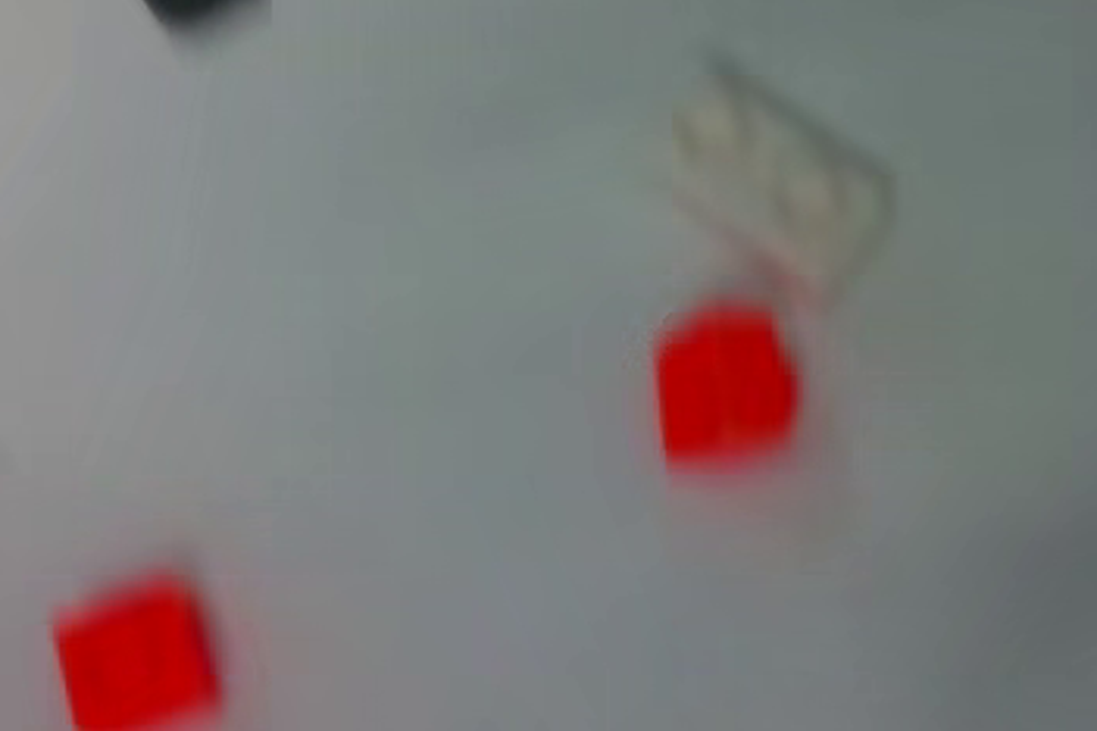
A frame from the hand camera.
Any idea how wide the red block at (132, 648) is? Answer: 1.9 centimetres
